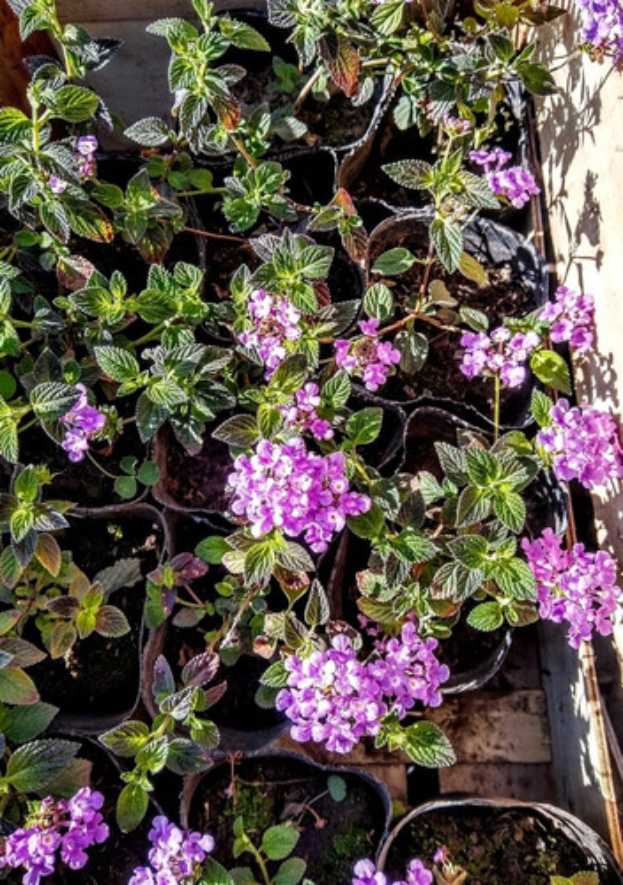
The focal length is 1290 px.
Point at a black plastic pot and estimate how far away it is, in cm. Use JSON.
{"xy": [192, 643], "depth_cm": 58.8}
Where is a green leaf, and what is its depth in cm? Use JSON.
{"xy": [39, 763], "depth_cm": 50.5}
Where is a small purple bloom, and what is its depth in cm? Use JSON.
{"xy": [80, 425], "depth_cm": 51.0}
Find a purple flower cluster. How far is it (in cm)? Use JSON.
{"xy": [358, 689], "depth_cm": 46.8}
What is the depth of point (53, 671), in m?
0.58
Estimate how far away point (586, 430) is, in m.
0.50
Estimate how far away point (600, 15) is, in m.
0.51
